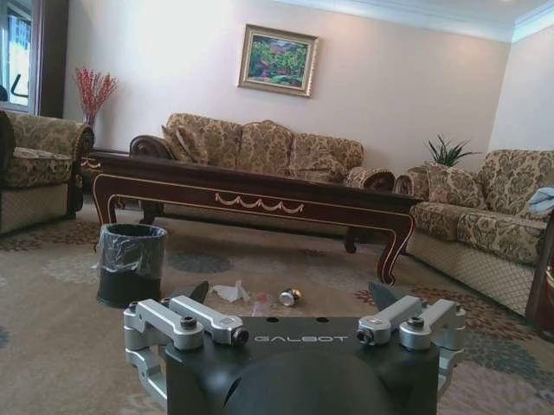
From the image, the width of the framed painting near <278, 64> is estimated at 2.5 feet.
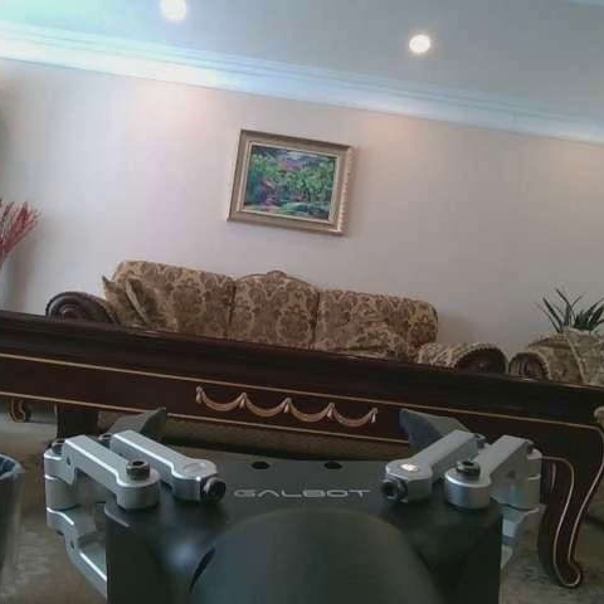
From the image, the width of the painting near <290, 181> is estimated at 2.6 feet.
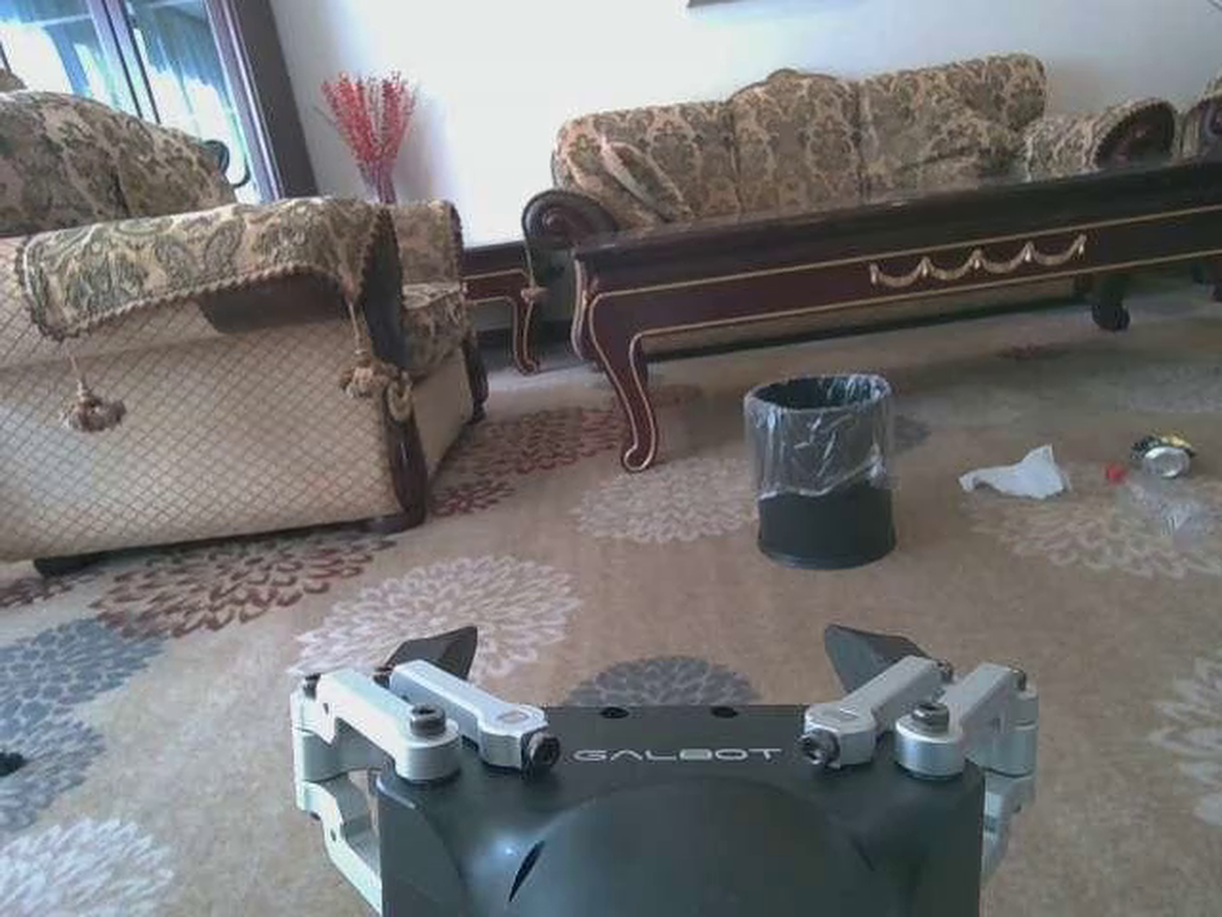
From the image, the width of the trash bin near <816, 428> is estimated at 0.6 feet.
